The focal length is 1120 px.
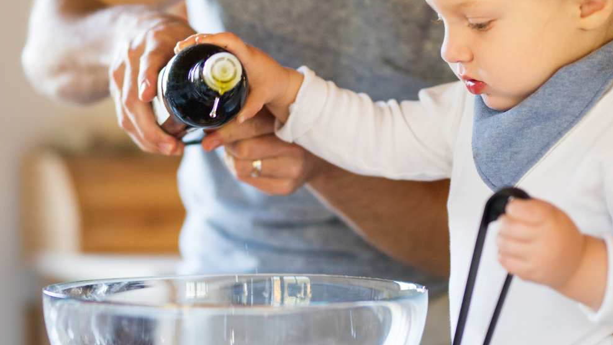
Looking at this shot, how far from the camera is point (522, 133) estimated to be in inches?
32.7

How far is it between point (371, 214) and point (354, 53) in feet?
0.74

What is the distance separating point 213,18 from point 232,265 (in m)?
0.31

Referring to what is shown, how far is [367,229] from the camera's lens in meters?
1.24

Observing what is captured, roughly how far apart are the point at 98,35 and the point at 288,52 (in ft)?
0.77

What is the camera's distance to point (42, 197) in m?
2.57

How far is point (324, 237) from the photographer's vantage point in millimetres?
1359

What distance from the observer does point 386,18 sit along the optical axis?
52.8 inches

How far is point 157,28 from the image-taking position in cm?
102

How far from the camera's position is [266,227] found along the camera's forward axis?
137 centimetres

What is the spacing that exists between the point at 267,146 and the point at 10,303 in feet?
5.96

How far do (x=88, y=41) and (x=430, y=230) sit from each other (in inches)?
17.6

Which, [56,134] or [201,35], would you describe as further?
[56,134]

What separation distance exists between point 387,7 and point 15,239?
1.61 meters

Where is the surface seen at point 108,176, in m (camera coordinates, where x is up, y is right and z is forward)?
(-0.01, -0.44, 2.46)

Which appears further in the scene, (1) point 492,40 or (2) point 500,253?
(1) point 492,40

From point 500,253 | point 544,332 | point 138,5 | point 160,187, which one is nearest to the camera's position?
point 500,253

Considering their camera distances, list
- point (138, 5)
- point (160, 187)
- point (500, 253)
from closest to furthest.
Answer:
point (500, 253) → point (138, 5) → point (160, 187)

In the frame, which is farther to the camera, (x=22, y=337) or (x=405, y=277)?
(x=22, y=337)

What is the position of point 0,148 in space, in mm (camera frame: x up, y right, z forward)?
(56, -733, 2654)

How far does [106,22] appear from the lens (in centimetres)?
124

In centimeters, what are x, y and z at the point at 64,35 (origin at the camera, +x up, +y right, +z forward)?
(16, -29, 132)

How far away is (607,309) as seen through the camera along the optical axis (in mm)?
687
